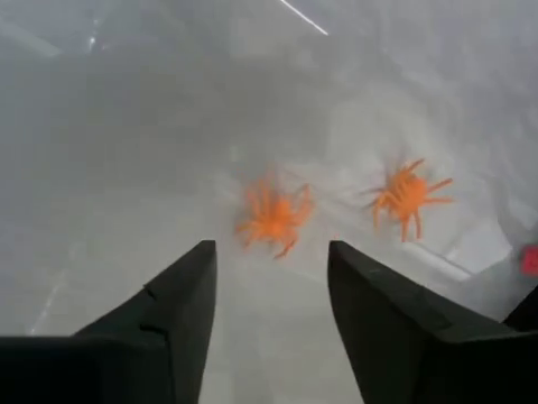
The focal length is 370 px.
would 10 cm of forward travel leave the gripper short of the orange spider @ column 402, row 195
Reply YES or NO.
NO.

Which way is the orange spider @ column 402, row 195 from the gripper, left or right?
Right, judging by the image.

